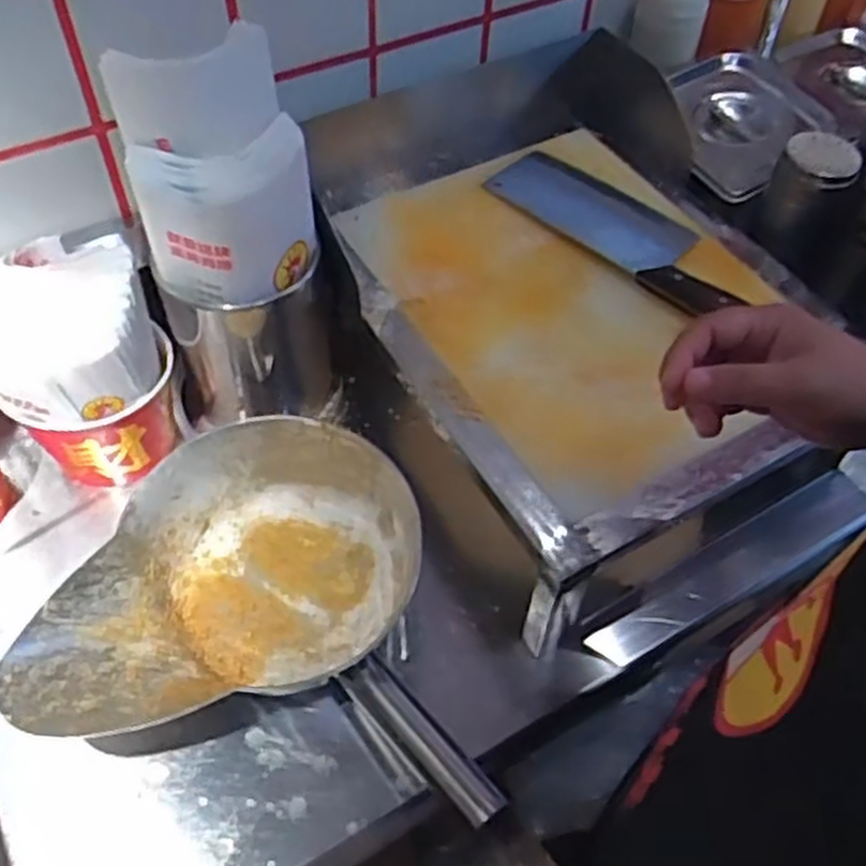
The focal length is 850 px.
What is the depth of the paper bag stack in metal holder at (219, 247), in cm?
65.9
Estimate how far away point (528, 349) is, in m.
0.68
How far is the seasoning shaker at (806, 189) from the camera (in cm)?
72.6
